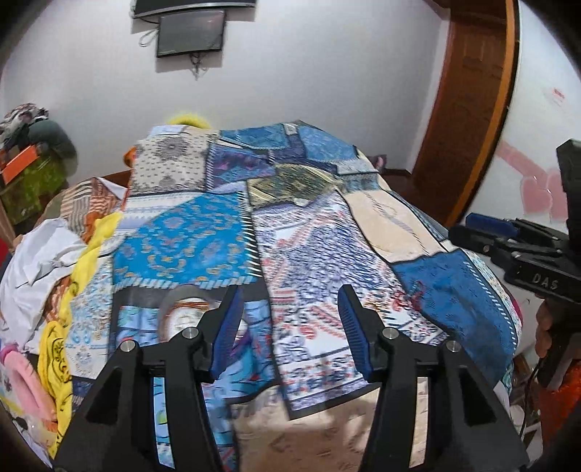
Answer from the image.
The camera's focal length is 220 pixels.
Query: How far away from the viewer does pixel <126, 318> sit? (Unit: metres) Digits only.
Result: 0.197
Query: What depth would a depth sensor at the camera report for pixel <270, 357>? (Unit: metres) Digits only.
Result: 0.179
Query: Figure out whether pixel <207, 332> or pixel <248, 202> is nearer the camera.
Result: pixel <207, 332>
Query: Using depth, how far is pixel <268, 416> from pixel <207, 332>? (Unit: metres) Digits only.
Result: 0.122
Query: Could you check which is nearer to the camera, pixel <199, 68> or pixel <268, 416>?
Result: pixel <268, 416>
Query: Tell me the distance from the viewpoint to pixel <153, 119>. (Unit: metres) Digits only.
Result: 1.082
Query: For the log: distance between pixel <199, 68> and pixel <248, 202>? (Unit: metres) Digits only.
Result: 1.170
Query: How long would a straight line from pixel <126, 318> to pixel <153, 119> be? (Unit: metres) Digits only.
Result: 1.386
